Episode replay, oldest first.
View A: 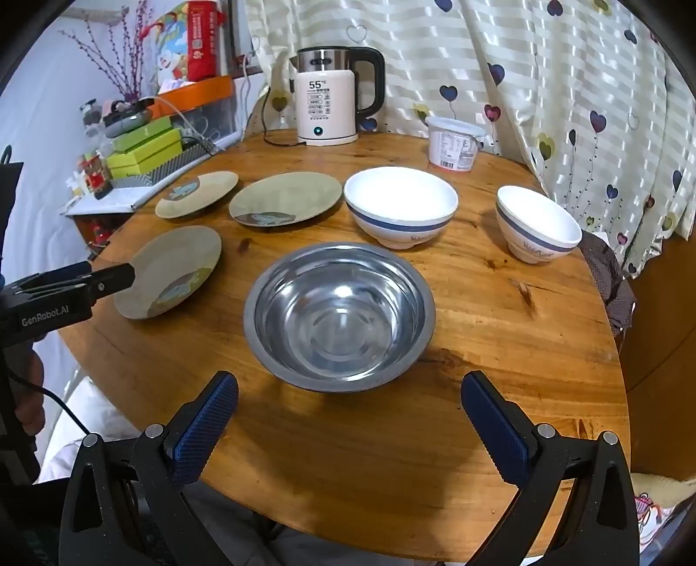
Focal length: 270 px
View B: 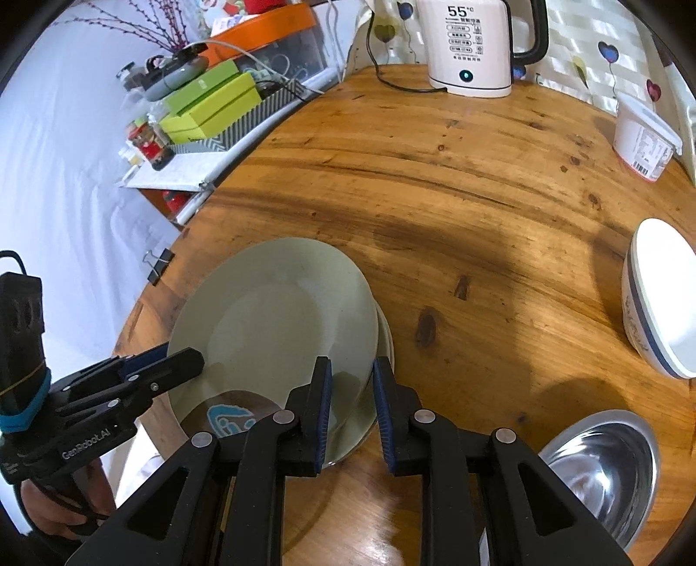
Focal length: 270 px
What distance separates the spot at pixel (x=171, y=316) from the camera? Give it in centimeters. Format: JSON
{"estimate_cm": 24.3}
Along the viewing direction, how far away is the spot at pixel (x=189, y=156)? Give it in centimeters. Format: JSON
{"estimate_cm": 46.1}
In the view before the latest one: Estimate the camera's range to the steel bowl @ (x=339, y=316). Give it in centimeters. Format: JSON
{"estimate_cm": 21.5}
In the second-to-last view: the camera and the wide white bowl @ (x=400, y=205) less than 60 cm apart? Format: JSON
{"estimate": true}
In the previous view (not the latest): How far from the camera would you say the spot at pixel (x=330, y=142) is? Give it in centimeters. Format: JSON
{"estimate_cm": 52.4}
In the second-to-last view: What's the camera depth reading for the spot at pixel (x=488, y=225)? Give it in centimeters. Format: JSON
{"estimate_cm": 31.4}
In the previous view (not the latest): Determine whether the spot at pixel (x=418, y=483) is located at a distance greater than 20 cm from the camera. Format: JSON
{"estimate": false}
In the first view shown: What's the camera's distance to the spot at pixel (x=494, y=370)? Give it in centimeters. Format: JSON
{"estimate_cm": 18.1}
